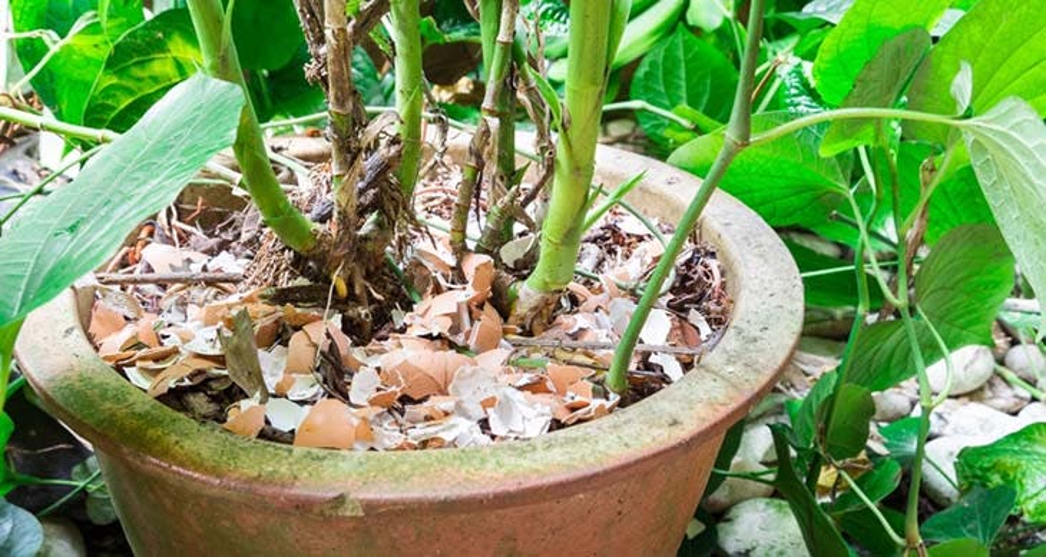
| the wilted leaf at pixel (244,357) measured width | 1.5 cm |
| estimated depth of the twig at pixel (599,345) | 86.0 cm |
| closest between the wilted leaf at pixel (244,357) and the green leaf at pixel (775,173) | the wilted leaf |
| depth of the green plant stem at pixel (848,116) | 76.0 cm |
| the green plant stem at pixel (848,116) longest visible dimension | 8.9 cm |
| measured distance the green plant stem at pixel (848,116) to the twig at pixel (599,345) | 18.0 cm |
